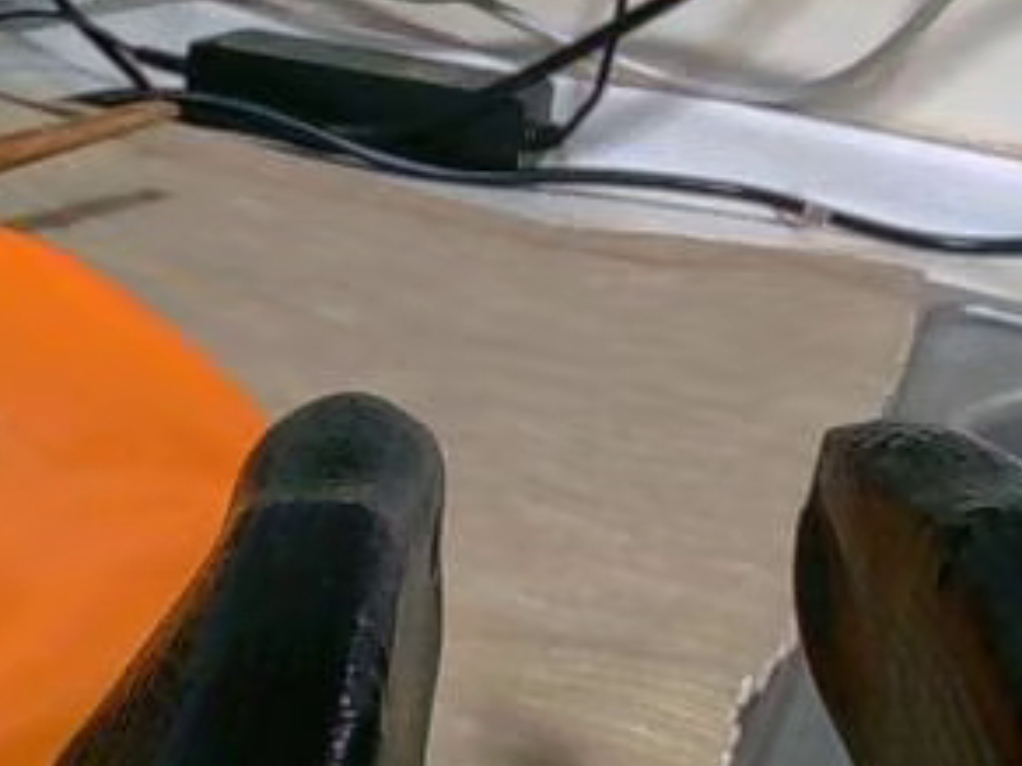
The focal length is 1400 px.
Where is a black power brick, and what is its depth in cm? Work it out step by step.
Location: (397, 103)
Edges: (191, 57), (540, 135)
Size in pixels = sqrt((540 - 191)**2 + (135 - 57)**2) = 358 px
Real size ~ 13.9 cm
Distance = focal length * real size / size in pixels = 1400 * 13.9 / 358 = 54.4 cm
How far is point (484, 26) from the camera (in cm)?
55.3
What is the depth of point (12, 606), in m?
0.19
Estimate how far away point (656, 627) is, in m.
0.22
